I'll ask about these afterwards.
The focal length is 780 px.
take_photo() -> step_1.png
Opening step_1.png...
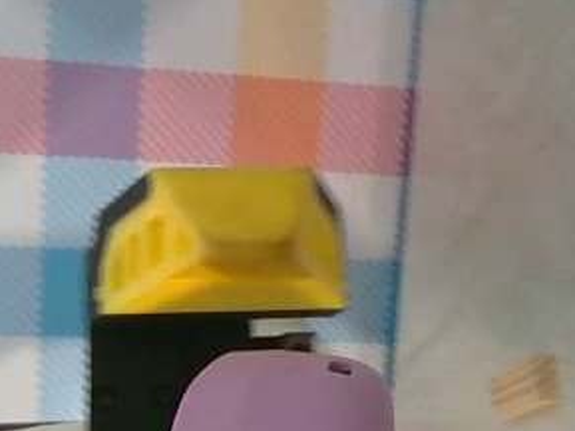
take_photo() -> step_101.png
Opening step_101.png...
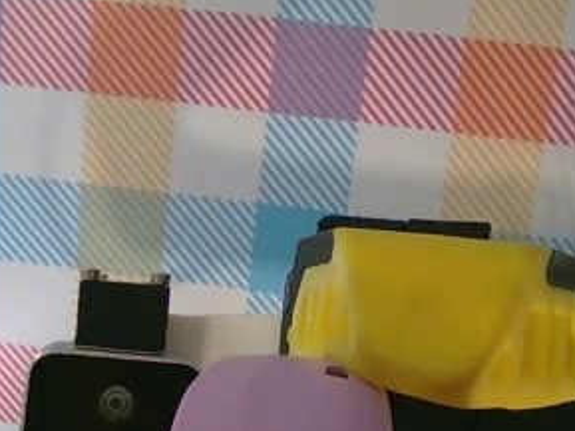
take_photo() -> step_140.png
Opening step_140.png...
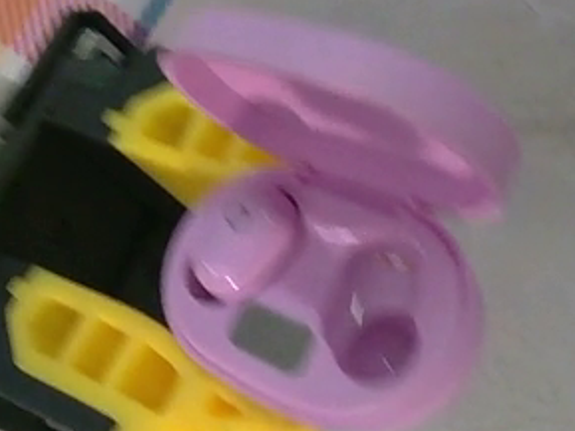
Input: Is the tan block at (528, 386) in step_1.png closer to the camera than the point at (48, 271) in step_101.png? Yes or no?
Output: yes
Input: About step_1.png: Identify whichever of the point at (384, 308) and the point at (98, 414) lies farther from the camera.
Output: the point at (384, 308)
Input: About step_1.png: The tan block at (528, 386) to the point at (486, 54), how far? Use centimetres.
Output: roughly 25.0 cm
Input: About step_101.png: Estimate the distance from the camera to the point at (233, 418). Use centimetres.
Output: roughly 8.5 cm
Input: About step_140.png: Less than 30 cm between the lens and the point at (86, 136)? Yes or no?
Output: yes
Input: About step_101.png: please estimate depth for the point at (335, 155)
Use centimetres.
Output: roughly 75.2 cm
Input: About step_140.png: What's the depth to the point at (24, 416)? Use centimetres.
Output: roughly 17.6 cm
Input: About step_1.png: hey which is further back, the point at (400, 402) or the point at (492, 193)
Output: the point at (400, 402)
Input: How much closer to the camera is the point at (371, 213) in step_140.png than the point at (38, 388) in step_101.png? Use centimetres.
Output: 4.3 cm
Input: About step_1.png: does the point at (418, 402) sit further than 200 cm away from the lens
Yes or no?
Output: no
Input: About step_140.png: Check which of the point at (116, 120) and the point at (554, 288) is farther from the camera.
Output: the point at (554, 288)
